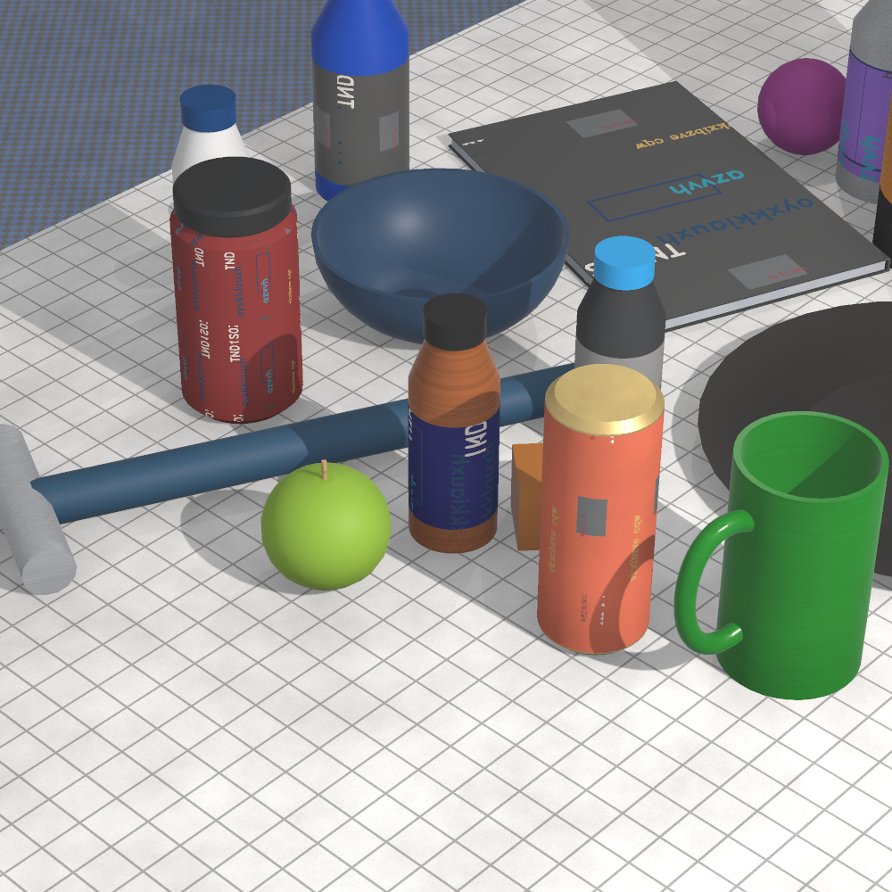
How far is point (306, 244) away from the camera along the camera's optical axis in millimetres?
1423

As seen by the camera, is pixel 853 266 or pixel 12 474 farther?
pixel 853 266

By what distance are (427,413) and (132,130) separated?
2405 millimetres

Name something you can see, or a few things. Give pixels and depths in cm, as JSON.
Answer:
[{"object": "jar", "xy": [236, 289], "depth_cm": 122.0}, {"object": "ball", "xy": [803, 106], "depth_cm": 147.4}]

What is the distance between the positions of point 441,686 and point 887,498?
26.5 centimetres

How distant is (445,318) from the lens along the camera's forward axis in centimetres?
112.5

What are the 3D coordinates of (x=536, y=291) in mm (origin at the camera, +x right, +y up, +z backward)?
(49, 83, -1301)

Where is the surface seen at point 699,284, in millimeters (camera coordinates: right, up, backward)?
(145, 92, -1374)

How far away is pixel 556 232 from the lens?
4.439 feet

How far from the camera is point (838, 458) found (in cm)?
109.7

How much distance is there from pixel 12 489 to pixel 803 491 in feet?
1.262

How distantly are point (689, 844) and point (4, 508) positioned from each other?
1.250 feet

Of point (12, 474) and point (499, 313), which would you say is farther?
point (499, 313)

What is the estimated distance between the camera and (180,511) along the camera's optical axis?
3.986 feet

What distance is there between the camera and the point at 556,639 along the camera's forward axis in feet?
3.696

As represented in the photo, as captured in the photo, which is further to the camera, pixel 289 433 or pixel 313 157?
pixel 313 157

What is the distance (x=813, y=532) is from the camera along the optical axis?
1046 millimetres

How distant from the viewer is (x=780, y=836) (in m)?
1.033
